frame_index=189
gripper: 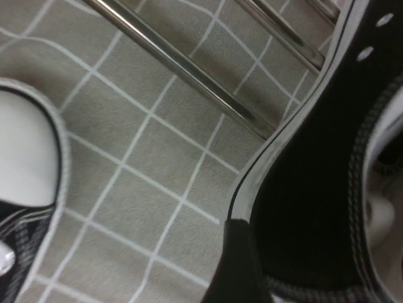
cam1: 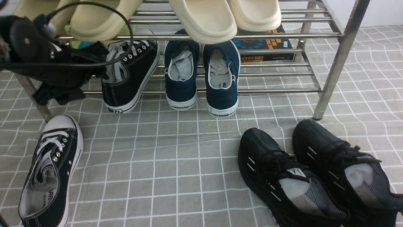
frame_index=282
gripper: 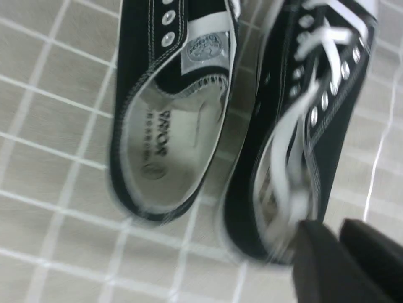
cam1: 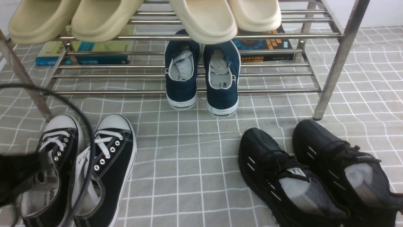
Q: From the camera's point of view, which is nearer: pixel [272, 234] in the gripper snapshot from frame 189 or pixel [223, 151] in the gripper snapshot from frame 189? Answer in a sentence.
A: When pixel [272, 234] in the gripper snapshot from frame 189 and pixel [223, 151] in the gripper snapshot from frame 189 are compared by distance to the camera, the closer is pixel [272, 234] in the gripper snapshot from frame 189.
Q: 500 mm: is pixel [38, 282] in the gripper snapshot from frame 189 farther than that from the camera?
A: No
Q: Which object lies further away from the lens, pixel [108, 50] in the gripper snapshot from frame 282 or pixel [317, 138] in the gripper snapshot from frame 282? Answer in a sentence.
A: Between pixel [108, 50] in the gripper snapshot from frame 282 and pixel [317, 138] in the gripper snapshot from frame 282, the more distant from the lens is pixel [108, 50] in the gripper snapshot from frame 282.
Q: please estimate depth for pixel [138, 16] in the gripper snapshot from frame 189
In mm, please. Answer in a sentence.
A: The camera sees pixel [138, 16] in the gripper snapshot from frame 189 at a depth of 250 mm.
